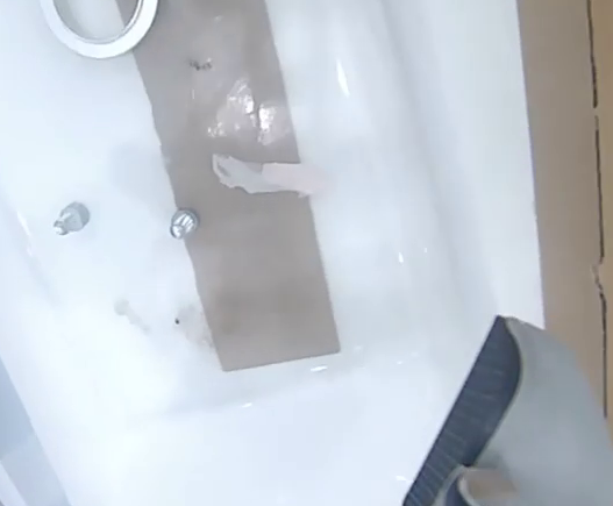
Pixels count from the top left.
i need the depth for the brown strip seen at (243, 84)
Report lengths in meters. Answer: around 0.248 meters
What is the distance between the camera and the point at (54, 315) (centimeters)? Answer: around 27.6 centimeters
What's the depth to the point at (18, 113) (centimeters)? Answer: around 24.2 centimeters
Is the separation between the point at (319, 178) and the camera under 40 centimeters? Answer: yes
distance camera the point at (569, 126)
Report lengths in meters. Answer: around 0.221 meters
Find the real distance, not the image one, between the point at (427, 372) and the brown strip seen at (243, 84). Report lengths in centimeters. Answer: around 16.6 centimeters
